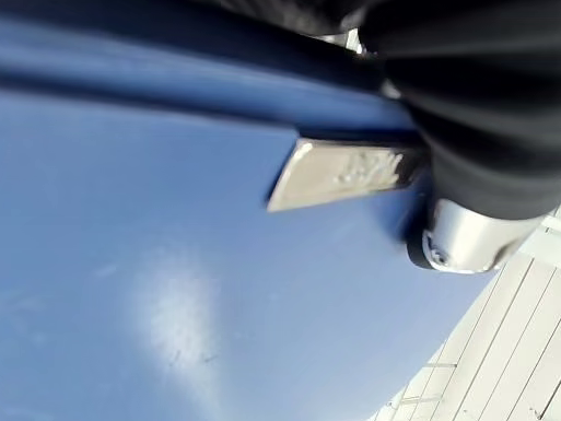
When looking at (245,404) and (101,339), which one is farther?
(245,404)

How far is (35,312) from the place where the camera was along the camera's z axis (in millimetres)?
60

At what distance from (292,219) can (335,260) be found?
0.023 metres

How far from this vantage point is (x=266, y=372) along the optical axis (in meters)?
0.107

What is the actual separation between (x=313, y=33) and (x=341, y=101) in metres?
0.022

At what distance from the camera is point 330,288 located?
0.096m

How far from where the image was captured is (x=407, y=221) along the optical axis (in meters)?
0.093

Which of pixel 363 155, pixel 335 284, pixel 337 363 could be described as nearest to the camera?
pixel 363 155

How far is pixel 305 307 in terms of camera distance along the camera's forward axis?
0.096 metres

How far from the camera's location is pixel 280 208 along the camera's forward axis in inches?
2.74

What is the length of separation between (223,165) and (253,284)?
3.4 centimetres

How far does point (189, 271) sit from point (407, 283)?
7.8 cm

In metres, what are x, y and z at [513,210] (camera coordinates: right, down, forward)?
(0.053, 0.000, 0.073)

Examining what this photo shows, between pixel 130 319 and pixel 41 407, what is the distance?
0.027 m

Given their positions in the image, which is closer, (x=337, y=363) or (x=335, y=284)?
(x=335, y=284)

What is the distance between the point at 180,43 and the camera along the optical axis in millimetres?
48

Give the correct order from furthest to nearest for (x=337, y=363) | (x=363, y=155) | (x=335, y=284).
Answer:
(x=337, y=363) > (x=335, y=284) > (x=363, y=155)

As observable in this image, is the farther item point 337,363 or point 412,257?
point 337,363

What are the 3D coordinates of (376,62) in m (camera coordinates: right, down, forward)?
(0.021, -0.032, 0.070)

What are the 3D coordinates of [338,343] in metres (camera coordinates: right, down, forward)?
(0.021, 0.047, 0.118)

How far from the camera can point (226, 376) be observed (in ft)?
0.322

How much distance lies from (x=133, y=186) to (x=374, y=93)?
0.047m

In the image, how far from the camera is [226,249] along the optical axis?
0.230 ft
